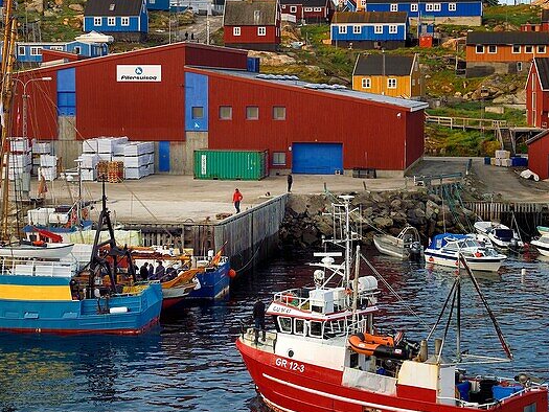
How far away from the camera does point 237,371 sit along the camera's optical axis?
3766cm

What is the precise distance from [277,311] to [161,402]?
204 inches

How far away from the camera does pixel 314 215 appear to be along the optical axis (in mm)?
63985

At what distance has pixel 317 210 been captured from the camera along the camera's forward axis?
64282mm

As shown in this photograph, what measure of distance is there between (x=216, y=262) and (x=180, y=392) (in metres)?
14.6

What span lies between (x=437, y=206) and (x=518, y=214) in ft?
18.9

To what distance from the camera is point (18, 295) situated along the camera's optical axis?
1677 inches

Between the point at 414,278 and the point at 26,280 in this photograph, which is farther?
the point at 414,278

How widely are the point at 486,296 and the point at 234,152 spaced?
29.0 meters

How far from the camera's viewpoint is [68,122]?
259 ft

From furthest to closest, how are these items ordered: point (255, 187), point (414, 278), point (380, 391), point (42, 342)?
point (255, 187), point (414, 278), point (42, 342), point (380, 391)

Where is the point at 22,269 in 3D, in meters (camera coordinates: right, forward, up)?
(-10.72, 43.49, -2.68)

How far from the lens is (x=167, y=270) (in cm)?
4739

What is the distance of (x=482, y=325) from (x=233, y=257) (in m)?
15.3

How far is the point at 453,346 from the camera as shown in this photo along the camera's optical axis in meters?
39.3

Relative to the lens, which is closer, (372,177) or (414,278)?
(414,278)

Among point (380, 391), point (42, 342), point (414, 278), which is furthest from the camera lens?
point (414, 278)

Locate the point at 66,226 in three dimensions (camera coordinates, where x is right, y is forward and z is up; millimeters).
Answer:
(-10650, 52203, -1034)

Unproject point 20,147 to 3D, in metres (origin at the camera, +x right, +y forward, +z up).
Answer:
(-16.23, 64.89, 3.71)

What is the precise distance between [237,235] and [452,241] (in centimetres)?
1273

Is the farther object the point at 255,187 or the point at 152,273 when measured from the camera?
the point at 255,187

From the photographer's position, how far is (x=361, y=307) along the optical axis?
3377 cm

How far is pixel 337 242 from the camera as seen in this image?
115ft
